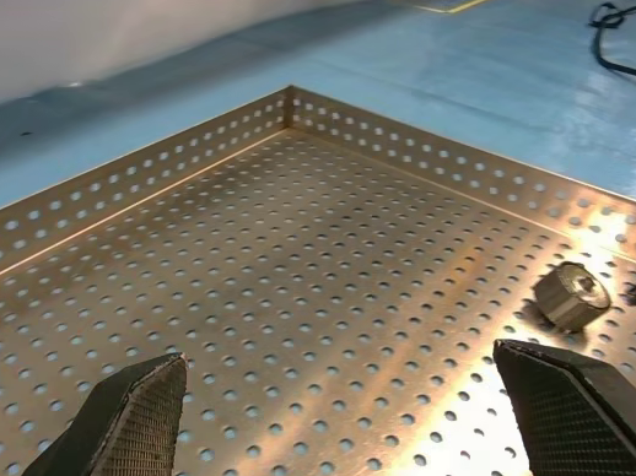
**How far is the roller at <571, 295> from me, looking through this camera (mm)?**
Approx. 271 millimeters.

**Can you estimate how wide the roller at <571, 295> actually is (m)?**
Approx. 0.039 meters.

